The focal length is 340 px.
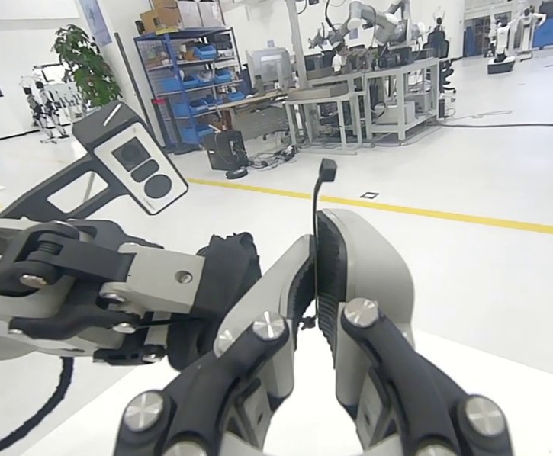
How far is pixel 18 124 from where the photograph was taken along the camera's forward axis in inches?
261.50

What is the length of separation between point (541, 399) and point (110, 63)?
19.728 feet

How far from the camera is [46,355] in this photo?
1742mm

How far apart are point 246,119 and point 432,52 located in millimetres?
2486

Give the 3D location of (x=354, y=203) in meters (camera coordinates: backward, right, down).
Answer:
(-2.600, 0.620, -0.192)

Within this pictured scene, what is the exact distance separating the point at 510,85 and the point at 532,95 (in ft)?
2.775

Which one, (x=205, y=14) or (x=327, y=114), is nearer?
(x=327, y=114)

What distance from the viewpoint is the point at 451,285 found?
1527 millimetres

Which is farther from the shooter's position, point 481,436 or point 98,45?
point 98,45

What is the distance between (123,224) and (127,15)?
3.278 meters

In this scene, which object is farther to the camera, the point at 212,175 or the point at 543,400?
the point at 212,175

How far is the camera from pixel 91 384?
4.857 ft

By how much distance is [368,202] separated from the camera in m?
2.544

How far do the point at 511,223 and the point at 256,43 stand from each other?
19.112 ft

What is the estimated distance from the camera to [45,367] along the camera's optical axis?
1.668 meters

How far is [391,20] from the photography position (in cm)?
338.5

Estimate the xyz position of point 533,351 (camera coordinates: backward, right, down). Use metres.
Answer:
(-1.120, 0.932, 0.446)

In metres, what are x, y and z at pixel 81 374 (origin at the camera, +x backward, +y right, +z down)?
(-1.568, -0.824, 0.631)

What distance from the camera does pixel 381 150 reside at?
3.658 m

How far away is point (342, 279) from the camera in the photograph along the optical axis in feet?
0.342

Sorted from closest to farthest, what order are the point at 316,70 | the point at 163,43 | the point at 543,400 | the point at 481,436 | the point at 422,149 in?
the point at 481,436
the point at 543,400
the point at 422,149
the point at 316,70
the point at 163,43

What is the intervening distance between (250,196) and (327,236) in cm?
312.0

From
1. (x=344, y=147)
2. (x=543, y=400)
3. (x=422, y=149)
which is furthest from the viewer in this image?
(x=344, y=147)
